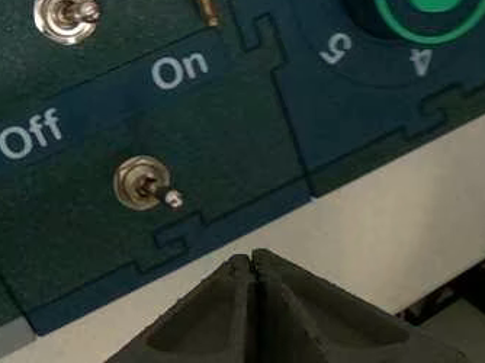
Q: The bottom switch near (147, 182): how wide? Measure in centimetres.
A: 1.7 centimeters.
Q: For the log: distance between the bottom switch near (147, 182) and the top switch near (67, 12)? Measure in centimetres.
A: 5.4 centimeters.
